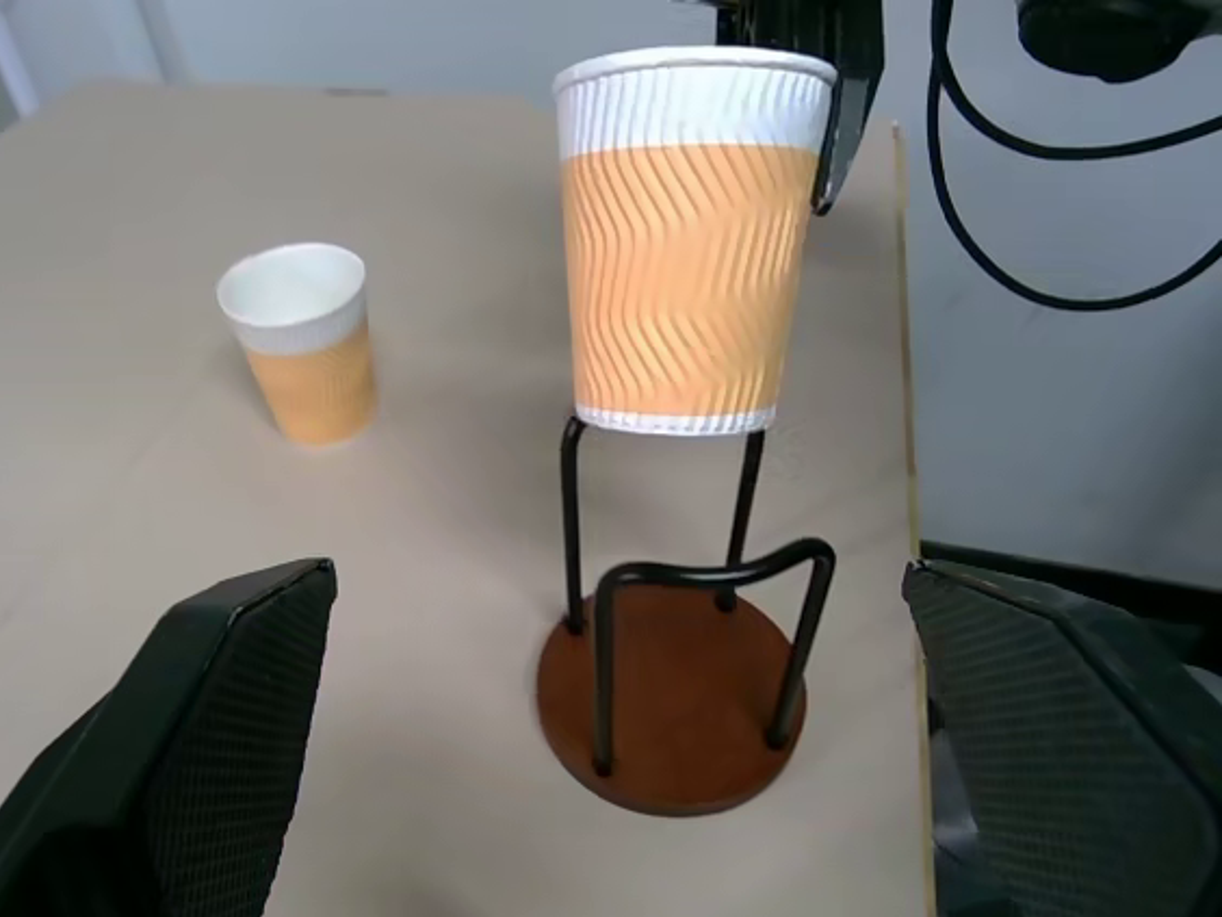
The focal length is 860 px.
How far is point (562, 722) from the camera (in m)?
0.32
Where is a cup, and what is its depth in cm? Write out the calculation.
Location: (690, 146)
Edges: (694, 48), (694, 434)
Size in pixels = 434 − 48 = 386 px
Real size ≈ 9.6 cm
Distance from the camera = focal length × real size / size in pixels = 860 × 9.6 / 386 = 21.4 cm
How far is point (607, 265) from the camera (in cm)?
23.0
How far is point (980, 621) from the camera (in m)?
0.09
